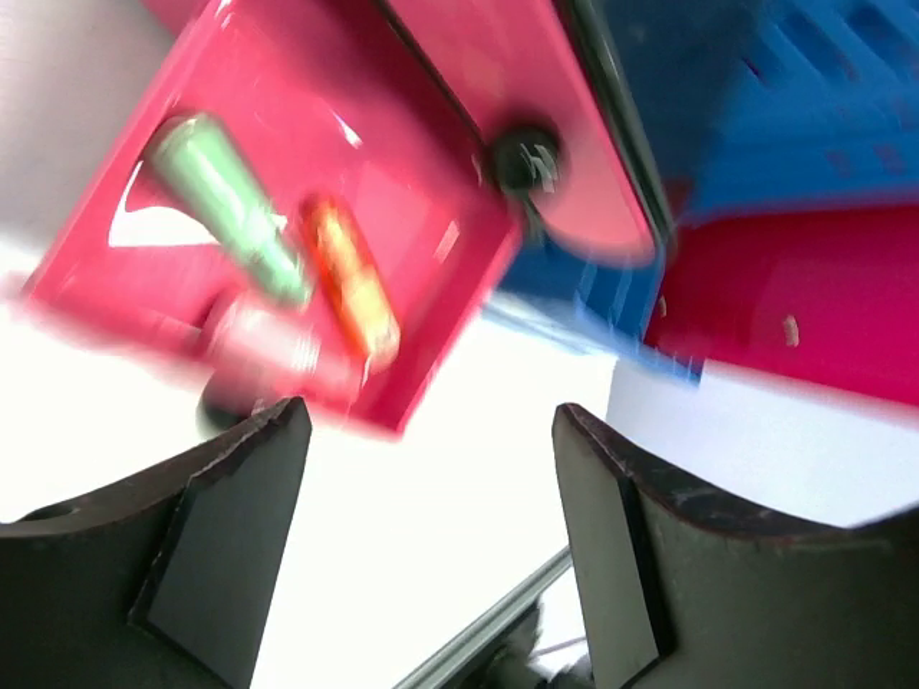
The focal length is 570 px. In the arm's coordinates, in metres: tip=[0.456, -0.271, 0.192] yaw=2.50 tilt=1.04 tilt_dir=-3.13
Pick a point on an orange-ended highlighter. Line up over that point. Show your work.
Orange-ended highlighter: at (330, 233)
Where the gripper would land: (212, 340)
Error right in the image ~ 0.053 m
Error up in the image ~ 0.034 m
Image right, in the arm's axes = (cos(yaw), sin(yaw)) = (cos(2.50), sin(2.50)) = (-0.801, 0.598)
Image up, in the arm's axes = (-sin(yaw), cos(yaw)) = (-0.598, -0.801)
Move = error right * image right + error up * image up = 0.053 * (-0.801, 0.598) + 0.034 * (-0.598, -0.801) = (-0.063, 0.004) m
Target = tip + move = (0.456, -0.271) + (-0.063, 0.004) = (0.393, -0.267) m
Distance to move = sqrt((-0.063)**2 + 0.004**2) = 0.063 m
Already lined up (within 0.02 m)? 0.063 >= 0.02, so no
